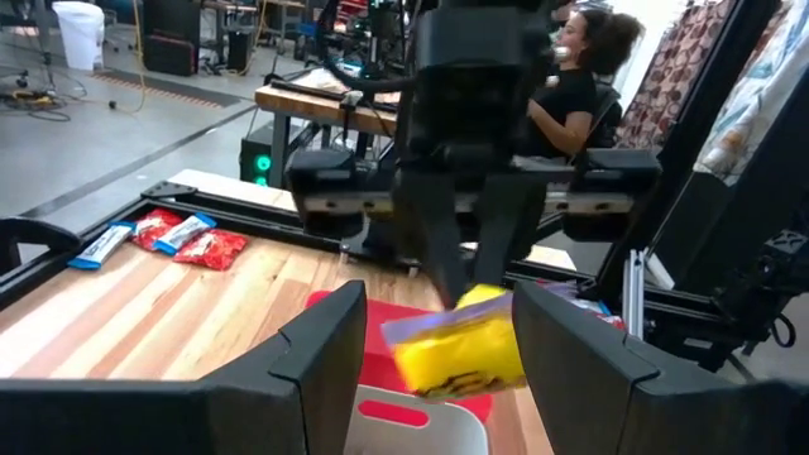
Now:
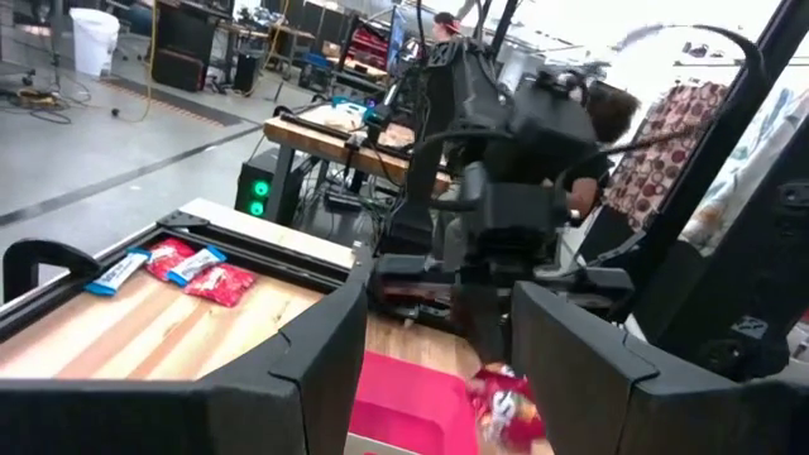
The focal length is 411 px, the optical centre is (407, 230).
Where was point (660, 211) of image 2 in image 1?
[676, 121]
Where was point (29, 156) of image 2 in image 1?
[34, 156]
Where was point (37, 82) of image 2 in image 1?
[31, 83]
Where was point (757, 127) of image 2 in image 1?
[783, 39]
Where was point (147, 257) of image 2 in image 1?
[131, 228]
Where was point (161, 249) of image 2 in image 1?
[147, 220]
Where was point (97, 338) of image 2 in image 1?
[83, 311]
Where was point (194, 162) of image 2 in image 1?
[196, 146]
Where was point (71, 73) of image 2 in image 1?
[64, 70]
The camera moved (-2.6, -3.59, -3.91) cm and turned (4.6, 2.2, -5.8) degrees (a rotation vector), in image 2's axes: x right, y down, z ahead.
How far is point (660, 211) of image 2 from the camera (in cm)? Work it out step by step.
Same point in image 1: (676, 121)
Lens distortion: small
Without the rotation = (676, 121) rotated by (-4.6, -2.2, 5.8) degrees = (658, 183)
Parallax in y = 183 - 211 = -28 px
Pixels from centre = 183 - 230 = -47 px
Depth = (focal length × move down - pixels from centre × move ahead) / parallax = (411 × (-3.59) - (-47) × (-3.91)) / (-28) = (-1475.49 - 183.77) / (-28) = -1659.26 / (-28) = 59.3 cm
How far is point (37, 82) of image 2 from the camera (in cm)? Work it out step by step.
Same point in image 1: (31, 83)
Lens distortion: small
Without the rotation = (31, 83) rotated by (-4.6, -2.2, 5.8) degrees = (28, 77)
Parallax in x = 28 - 37 = -9 px, too small to triangulate
Depth by eye ≈ 341.9 cm
